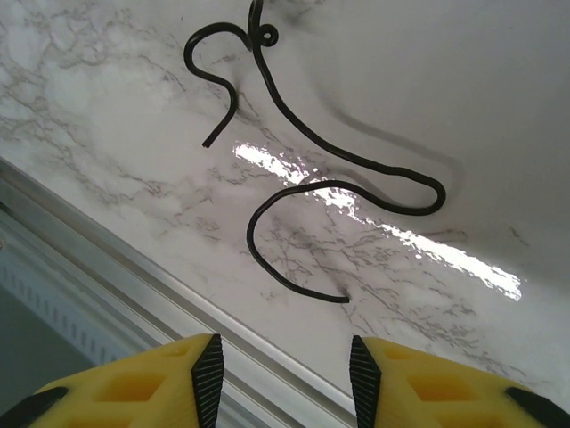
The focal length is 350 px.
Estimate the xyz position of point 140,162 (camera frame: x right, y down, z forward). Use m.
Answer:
(-0.076, -0.028, 0.185)

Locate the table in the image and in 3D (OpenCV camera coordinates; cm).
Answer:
(464, 80), at (5.6, -4.3, 10.9)

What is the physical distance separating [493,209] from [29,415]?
13.1 cm

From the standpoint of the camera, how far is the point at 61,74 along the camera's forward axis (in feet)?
0.629

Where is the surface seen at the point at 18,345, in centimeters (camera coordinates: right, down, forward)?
(-25.9, 12.5, 33.8)

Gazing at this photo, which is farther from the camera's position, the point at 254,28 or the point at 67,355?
the point at 67,355

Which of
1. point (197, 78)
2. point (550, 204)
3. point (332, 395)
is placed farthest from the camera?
point (332, 395)

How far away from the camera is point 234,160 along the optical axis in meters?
0.157

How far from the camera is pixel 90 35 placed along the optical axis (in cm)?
17.3

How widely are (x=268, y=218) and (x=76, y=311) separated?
19.8cm

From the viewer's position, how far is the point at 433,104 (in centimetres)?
11.5

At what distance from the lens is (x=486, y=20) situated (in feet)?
0.335

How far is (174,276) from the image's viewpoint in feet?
0.663

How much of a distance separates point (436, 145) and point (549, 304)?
0.216ft

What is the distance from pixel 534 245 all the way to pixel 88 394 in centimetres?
13.0

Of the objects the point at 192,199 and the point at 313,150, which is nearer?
the point at 313,150

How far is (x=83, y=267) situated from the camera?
0.242m

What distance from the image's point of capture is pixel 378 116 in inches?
4.88
